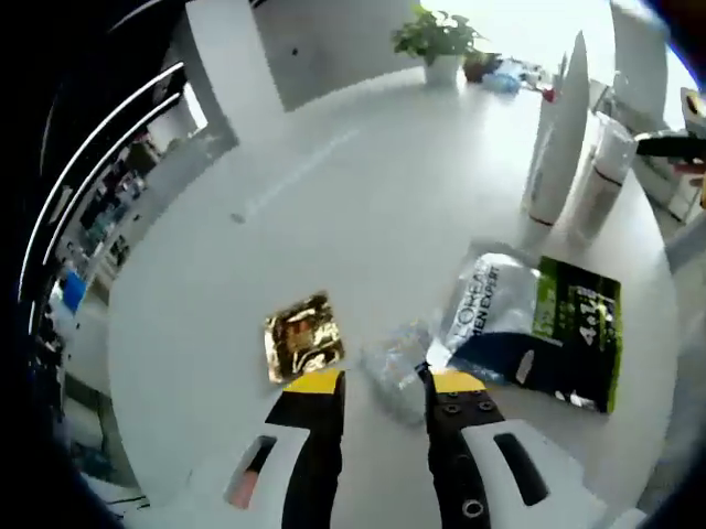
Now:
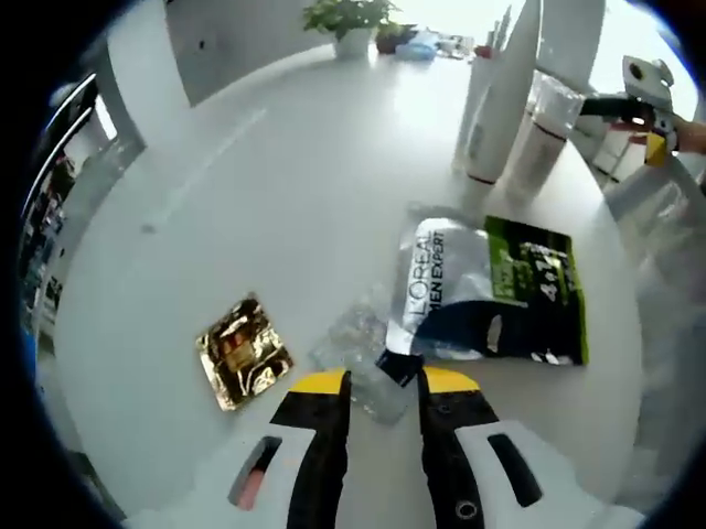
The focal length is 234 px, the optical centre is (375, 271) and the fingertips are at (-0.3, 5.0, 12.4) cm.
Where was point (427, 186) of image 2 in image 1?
[495, 221]
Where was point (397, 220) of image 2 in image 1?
[460, 252]
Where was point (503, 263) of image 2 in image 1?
[548, 303]
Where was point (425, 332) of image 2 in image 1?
[463, 353]
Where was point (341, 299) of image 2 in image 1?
[401, 312]
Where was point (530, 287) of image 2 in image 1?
[569, 327]
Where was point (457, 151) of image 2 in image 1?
[526, 189]
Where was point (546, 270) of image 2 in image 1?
[589, 314]
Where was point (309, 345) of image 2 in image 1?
[362, 343]
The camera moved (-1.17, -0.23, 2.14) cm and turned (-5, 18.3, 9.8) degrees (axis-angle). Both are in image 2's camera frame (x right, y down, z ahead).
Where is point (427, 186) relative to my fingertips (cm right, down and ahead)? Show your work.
Match in image 1: (495, 221)
Lens distortion: too large to triangulate
Estimated depth ≈ 19.2 cm
Right of the camera ≈ 4.5 cm
Down from the camera ≈ -7.4 cm
From the fingertips = (right, down, depth) - fingertips = (4.5, -7.4, 19.2) - (-0.3, 5.0, 12.4) = (4.8, -12.4, 6.8) cm
Between the fingers? no
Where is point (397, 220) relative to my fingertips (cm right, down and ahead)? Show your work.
Match in image 1: (460, 252)
Lens distortion: too large to triangulate
Estimated depth ≈ 17.3 cm
Right of the camera = (x - centre x) × depth / focal length = (397 - 375) × 17.3 / 234 = 1.6 cm
Down from the camera = (y - centre y) × depth / focal length = (220 - 271) × 17.3 / 234 = -3.8 cm
From the fingertips = (right, down, depth) - fingertips = (1.6, -3.8, 17.3) - (-0.3, 5.0, 12.4) = (1.9, -8.8, 4.9) cm
Between the fingers? no
